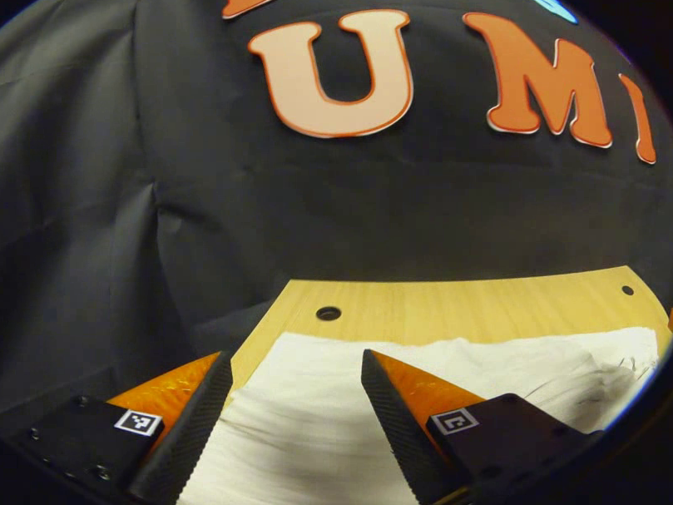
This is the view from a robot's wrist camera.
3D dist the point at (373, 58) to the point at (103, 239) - 72 centimeters
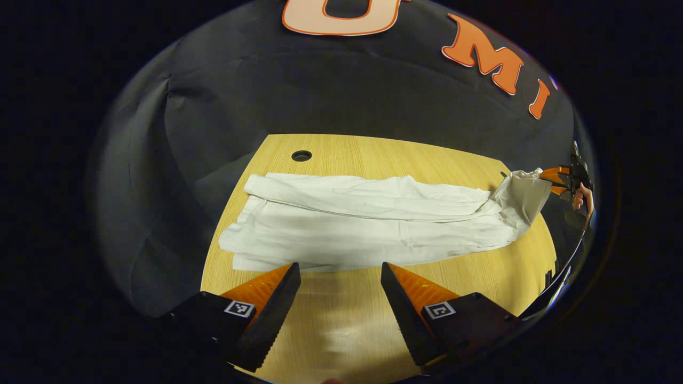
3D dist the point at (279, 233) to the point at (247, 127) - 45 centimeters
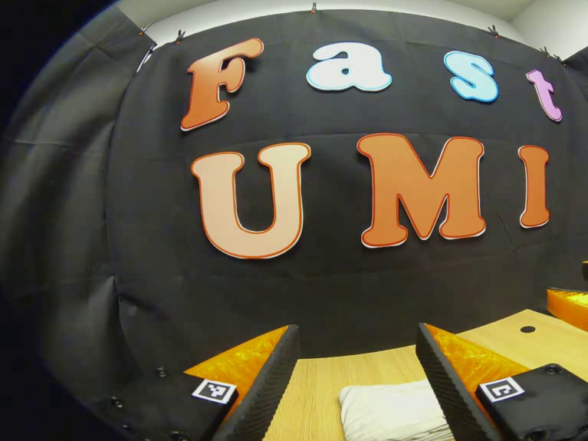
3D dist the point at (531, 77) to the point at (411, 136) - 58 centimeters
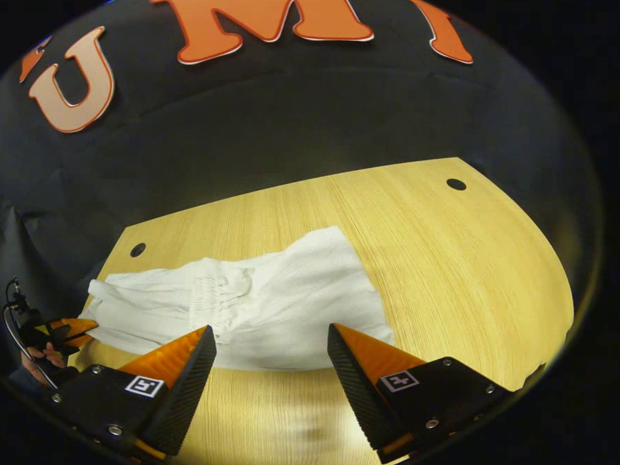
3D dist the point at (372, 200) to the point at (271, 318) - 35 centimeters
